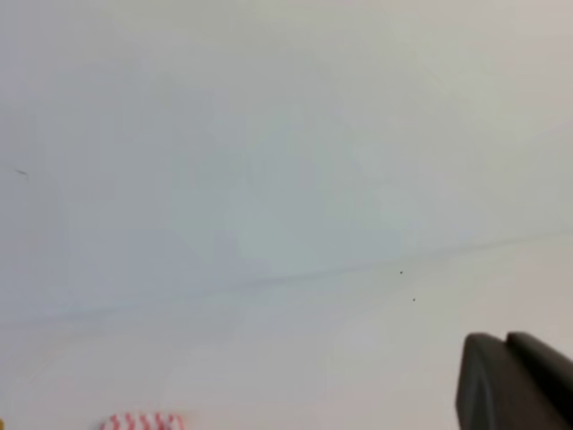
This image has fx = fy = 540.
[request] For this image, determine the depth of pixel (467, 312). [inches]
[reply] ~25.1 inches
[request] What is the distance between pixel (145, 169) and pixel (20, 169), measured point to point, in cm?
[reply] ~12.8 centimeters
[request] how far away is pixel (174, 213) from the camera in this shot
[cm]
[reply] ~63.5 centimeters
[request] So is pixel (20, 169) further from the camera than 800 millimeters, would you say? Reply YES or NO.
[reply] NO
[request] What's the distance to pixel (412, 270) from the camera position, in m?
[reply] ~0.710 meters
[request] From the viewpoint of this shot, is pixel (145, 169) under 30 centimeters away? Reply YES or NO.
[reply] NO
